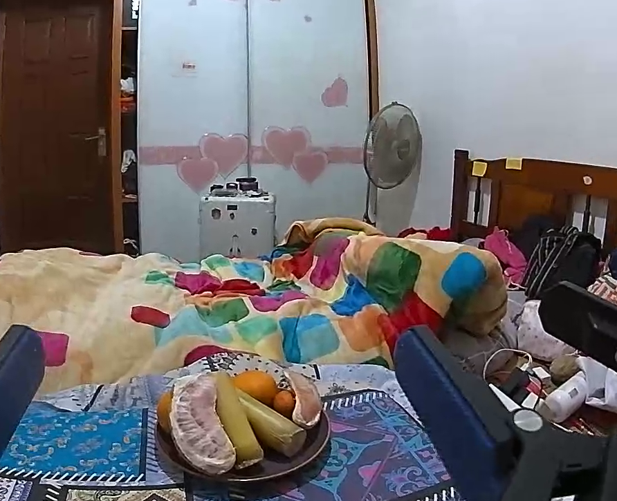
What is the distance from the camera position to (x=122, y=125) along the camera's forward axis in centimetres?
205.4

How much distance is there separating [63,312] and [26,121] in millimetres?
2249

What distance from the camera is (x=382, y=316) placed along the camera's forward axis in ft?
2.962

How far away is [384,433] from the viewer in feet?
1.550

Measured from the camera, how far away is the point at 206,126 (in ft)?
7.177

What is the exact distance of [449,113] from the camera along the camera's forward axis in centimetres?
192.7

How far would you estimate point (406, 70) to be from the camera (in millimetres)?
2190

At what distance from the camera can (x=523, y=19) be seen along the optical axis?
54.08 inches

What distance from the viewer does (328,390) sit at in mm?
557

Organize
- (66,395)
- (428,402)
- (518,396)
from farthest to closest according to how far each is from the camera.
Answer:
(518,396) > (66,395) > (428,402)

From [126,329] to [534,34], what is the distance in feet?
5.556

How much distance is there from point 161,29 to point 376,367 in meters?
2.054

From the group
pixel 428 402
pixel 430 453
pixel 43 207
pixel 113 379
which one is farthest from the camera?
pixel 43 207

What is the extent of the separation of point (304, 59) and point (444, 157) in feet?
3.236

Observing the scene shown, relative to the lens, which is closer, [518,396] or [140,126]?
[518,396]

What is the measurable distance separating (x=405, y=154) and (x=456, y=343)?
4.412ft

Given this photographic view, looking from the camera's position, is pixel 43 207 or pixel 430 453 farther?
pixel 43 207

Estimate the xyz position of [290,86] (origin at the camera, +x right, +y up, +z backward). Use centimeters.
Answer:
(-7.9, 93.0, -229.6)

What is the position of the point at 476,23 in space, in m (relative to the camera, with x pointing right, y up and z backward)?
(0.815, 0.980, -1.624)

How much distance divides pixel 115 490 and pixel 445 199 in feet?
6.431

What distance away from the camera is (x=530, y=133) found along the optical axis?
1.482 m

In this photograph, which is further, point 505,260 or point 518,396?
point 505,260

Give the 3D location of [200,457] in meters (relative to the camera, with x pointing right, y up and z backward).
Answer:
(-0.092, -0.199, -0.361)
